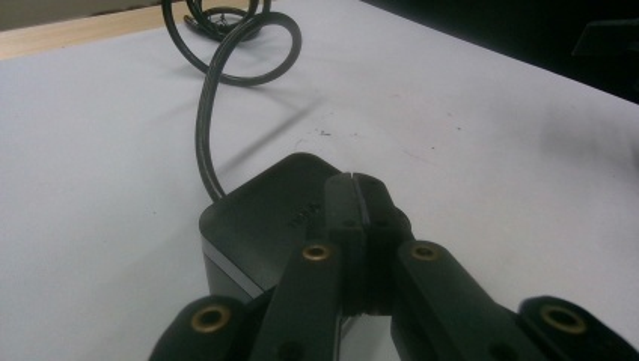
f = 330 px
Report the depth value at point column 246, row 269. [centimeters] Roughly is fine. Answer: 10 centimeters
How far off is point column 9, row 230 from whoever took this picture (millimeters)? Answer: 154 millimeters
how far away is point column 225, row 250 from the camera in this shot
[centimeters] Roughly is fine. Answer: 10 centimeters
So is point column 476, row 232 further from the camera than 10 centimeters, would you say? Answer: Yes
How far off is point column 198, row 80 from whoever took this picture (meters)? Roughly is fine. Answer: 0.27 meters
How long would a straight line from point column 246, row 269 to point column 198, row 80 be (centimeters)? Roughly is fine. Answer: 22 centimeters
